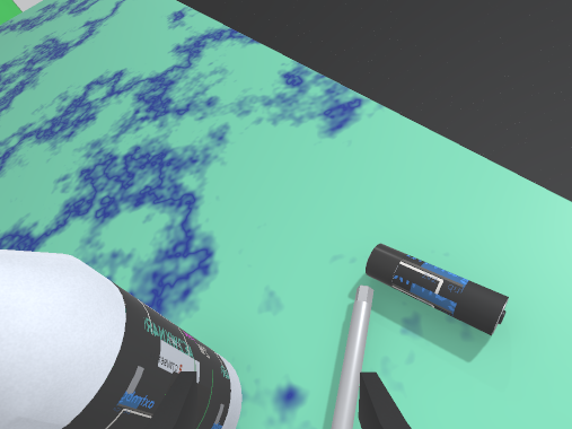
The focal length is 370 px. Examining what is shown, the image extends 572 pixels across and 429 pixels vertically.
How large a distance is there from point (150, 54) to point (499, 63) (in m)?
1.273

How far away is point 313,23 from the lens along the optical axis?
1933 mm

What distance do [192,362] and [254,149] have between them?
0.211 m

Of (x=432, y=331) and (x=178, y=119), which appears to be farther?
(x=178, y=119)

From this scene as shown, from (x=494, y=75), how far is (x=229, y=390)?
1456mm

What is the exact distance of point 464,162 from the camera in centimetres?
25.5

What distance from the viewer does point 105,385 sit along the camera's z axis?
0.393 ft

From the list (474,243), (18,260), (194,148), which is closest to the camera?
(18,260)

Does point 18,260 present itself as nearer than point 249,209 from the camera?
Yes

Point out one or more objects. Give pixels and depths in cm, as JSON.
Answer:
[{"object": "bottle", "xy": [93, 352], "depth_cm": 11.5}, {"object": "screwdriver", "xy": [353, 361], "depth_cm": 18.7}, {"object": "battery", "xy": [438, 288], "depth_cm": 18.9}]

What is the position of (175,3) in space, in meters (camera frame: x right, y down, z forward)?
(-0.194, -0.369, 0.643)

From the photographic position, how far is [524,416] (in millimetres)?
164

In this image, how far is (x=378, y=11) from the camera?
179.4 cm

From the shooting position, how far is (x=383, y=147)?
287 millimetres

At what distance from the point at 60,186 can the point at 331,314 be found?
13.37 inches

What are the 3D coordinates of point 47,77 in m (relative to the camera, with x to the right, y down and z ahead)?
(-0.404, -0.232, 0.622)

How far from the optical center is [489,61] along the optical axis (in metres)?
1.340

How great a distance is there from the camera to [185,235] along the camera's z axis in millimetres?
297
